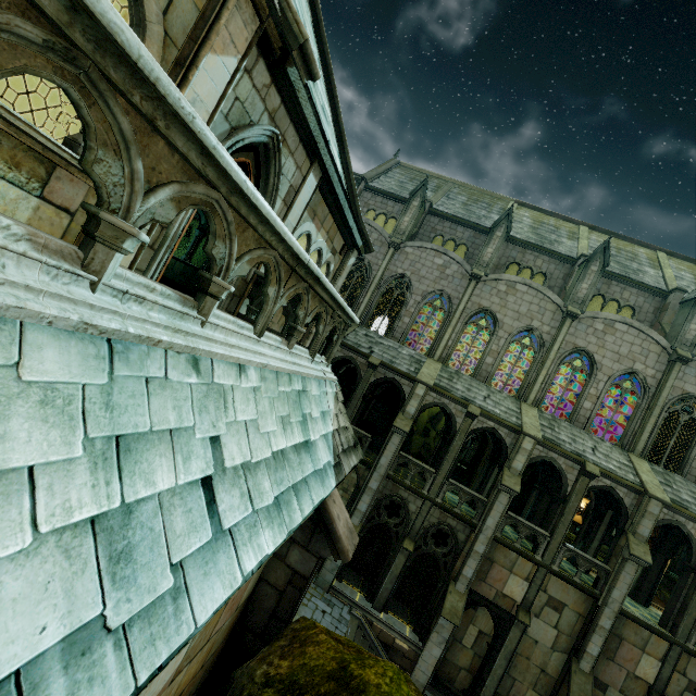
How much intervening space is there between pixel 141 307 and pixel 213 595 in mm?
1878

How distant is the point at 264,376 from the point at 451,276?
2163cm

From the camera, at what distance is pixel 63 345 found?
64.6 inches

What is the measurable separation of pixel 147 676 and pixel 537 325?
24.0 m

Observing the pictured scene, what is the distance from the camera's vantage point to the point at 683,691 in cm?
1543

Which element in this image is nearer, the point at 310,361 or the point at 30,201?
the point at 30,201

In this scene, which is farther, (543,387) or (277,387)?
(543,387)

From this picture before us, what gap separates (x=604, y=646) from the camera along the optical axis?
16.0m

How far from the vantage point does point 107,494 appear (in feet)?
5.63

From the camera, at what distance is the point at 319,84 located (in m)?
8.81

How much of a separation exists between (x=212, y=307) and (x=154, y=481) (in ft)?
4.58

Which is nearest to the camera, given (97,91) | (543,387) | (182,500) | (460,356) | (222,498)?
(97,91)

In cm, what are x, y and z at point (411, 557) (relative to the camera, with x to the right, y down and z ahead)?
(339, 1116, 1855)

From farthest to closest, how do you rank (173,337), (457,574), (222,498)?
(457,574) → (222,498) → (173,337)

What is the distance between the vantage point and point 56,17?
1.32 metres

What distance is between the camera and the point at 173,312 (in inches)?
99.4

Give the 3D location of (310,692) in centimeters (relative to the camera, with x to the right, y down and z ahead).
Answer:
(-39, 356, 360)

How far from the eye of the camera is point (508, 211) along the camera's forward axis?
22.7 m

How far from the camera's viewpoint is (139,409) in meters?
2.03

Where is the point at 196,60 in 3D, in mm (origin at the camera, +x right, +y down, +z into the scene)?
(-1793, -3400, 4113)

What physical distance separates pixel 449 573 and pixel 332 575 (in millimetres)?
6077

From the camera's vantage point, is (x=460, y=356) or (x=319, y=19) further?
(x=460, y=356)

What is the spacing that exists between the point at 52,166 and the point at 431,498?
19384 millimetres
